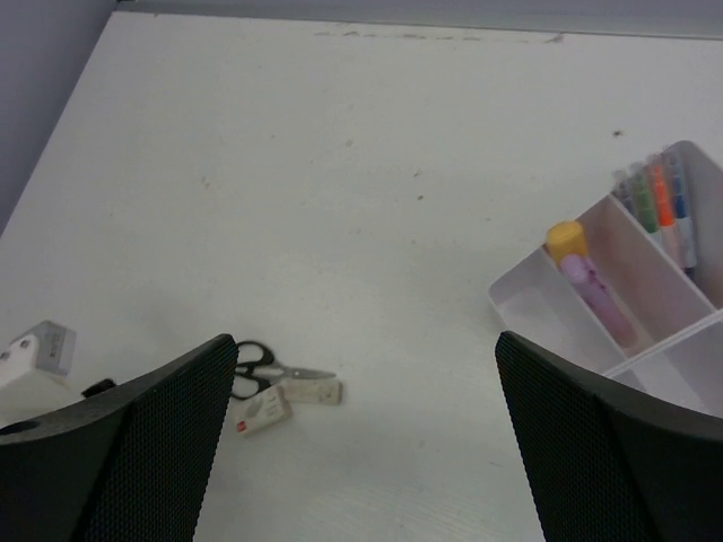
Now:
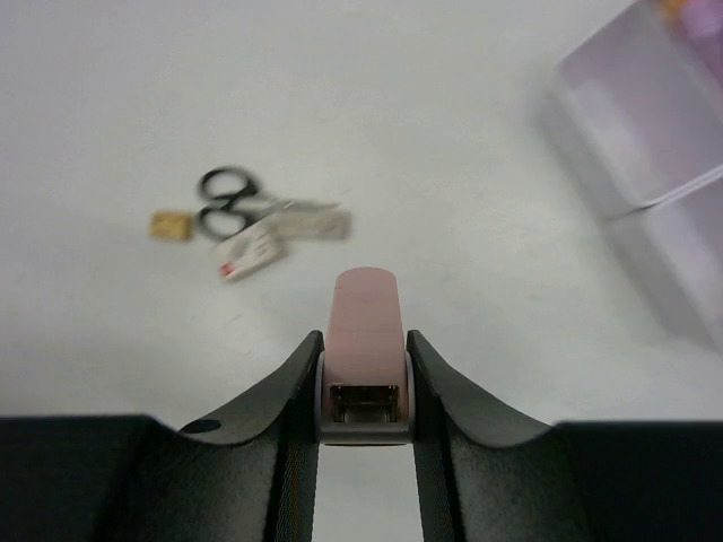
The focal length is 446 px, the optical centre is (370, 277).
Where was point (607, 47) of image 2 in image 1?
[525, 274]
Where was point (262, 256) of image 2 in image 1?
[272, 416]
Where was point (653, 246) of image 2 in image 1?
hidden
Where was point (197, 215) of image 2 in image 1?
hidden
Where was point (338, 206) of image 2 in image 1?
[334, 376]
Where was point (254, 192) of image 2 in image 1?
[269, 362]
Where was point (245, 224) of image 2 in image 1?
[260, 388]
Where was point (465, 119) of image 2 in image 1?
[435, 312]
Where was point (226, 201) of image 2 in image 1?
[246, 368]
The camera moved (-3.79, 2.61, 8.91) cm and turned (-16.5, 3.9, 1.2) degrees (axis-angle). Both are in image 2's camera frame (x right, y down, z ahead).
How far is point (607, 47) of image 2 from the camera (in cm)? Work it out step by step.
In image 1: (525, 274)
Lens distortion: small
Corrected for the turn = (525, 274) rotated by (16.5, -3.9, -1.2) degrees = (496, 140)
Disparity in x = 496 - 607 = -111 px
Pixels from centre = 496 - 370 = 126 px
Depth = (focal length × move right - pixels from centre × move ahead) / disparity = (446 × (-3.79) - 126 × 8.91) / (-111) = (-1690.34 - 1122.66) / (-111) = -2813 / (-111) = 25.3 cm
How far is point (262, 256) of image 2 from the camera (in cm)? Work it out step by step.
In image 1: (272, 416)
Lens distortion: small
Corrected for the turn = (272, 416) rotated by (16.5, -3.9, -1.2) degrees = (246, 287)
Disparity in y = 287 - 256 = 31 px
Pixels from centre = 287 - 277 = 10 px
Depth = (focal length × move down - pixels from centre × move ahead) / disparity = (446 × 2.61 - 10 × 8.91) / 31 = (1164.06 - 89.1) / 31 = 1074.96 / 31 = 34.7 cm
